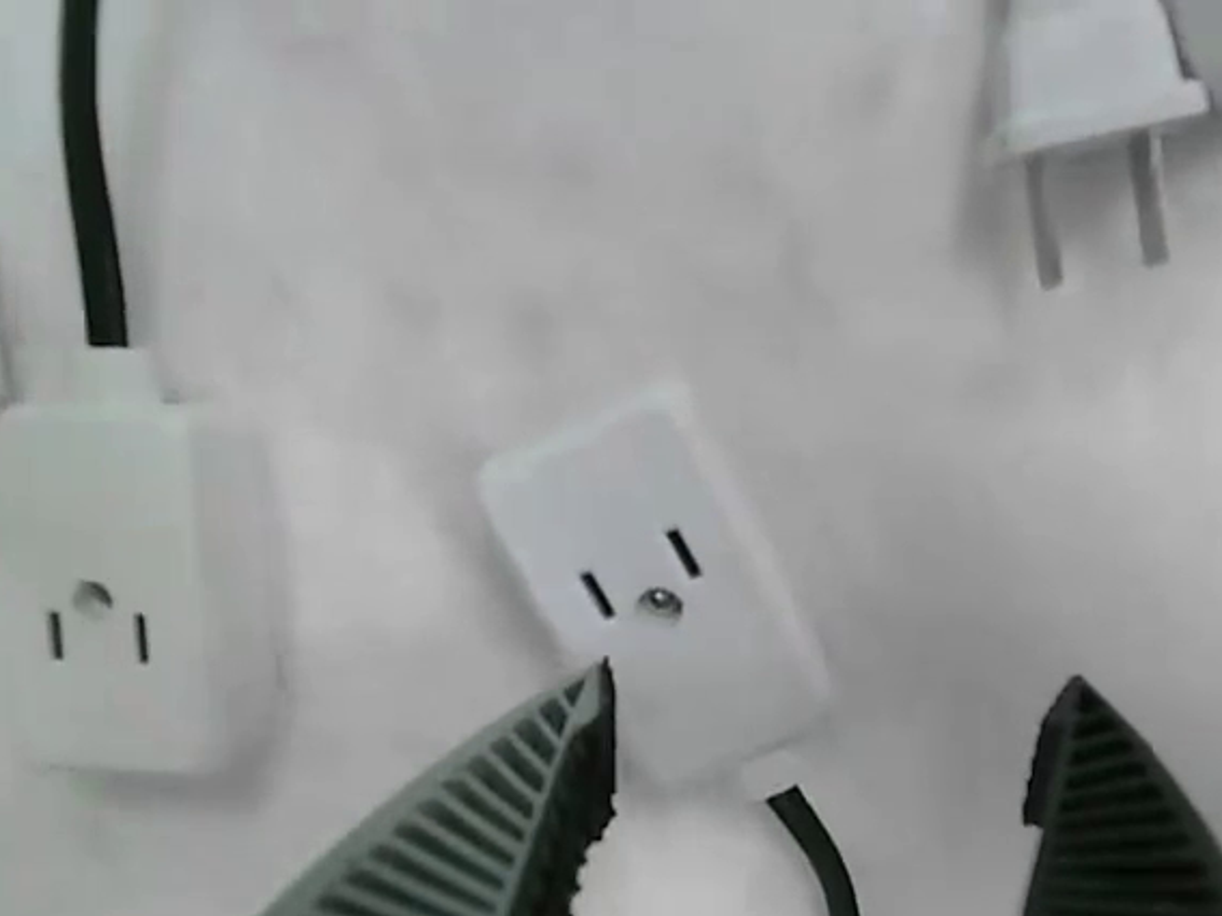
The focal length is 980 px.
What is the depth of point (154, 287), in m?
0.13
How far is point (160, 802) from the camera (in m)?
0.14
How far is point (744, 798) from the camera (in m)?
0.13
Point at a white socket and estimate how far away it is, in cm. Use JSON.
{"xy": [660, 583], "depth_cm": 12.6}
